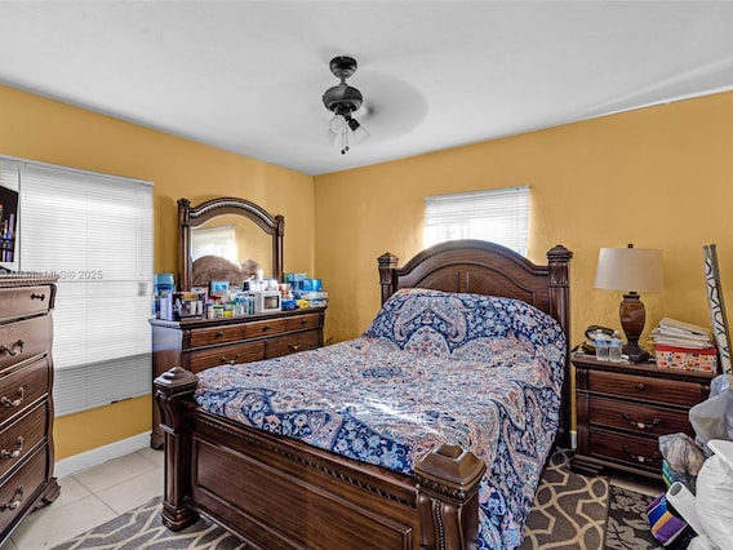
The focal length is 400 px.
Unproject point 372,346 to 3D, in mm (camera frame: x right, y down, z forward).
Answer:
(39, 555, 3126)

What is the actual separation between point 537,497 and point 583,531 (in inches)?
12.8

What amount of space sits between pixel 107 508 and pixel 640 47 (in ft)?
12.7

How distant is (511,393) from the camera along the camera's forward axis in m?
2.03

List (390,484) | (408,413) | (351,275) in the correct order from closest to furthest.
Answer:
(390,484)
(408,413)
(351,275)

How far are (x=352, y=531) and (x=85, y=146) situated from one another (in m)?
3.01

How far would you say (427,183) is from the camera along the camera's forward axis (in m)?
3.93

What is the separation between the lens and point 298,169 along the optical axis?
14.8ft

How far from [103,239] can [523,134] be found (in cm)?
341

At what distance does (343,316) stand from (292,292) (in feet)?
2.23

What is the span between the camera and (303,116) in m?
2.98

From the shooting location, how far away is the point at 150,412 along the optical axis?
317cm

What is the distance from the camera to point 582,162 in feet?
10.4

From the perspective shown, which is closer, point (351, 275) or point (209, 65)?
point (209, 65)

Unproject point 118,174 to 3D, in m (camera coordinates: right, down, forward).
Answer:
(-1.89, -0.76, 2.97)

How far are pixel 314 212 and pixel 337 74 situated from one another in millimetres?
2654

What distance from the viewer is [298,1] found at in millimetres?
1710

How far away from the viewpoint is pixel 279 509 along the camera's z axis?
1729 mm

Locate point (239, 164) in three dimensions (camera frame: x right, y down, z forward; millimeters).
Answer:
(-1255, -1085, 3902)

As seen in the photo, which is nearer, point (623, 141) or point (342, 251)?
point (623, 141)

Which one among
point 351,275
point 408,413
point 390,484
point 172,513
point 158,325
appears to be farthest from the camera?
point 351,275

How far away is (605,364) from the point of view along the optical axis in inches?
104

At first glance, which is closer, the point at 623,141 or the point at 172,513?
the point at 172,513
